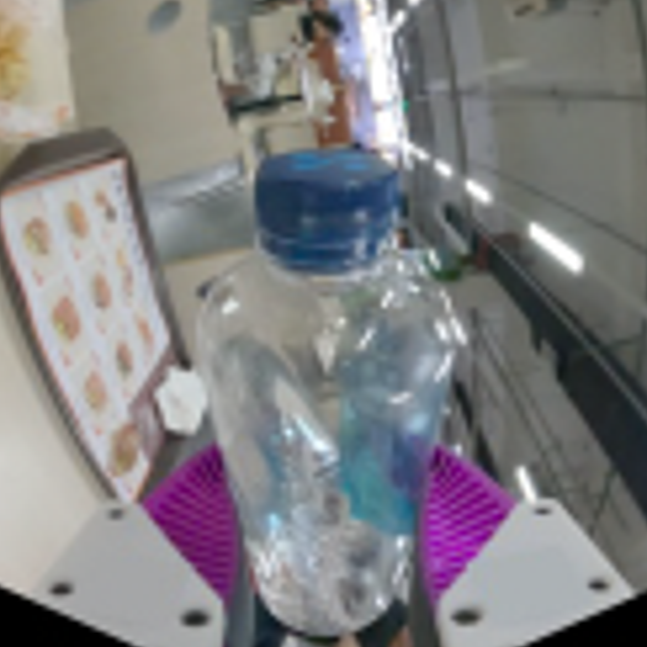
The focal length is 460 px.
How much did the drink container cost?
Can't tell from the photo.
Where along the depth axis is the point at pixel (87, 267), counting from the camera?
about 0.46 m
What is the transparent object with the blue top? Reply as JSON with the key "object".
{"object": "plastic bottle"}
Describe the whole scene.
A gripper with purple ribbed fingers holds a clear plastic bottle with a blue cap. To the left is a dark-framed board showing rows of food pictures on a pale surface. The blurry background looks like an indoor space with bright strip lights.
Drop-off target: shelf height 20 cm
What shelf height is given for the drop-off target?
20 cm
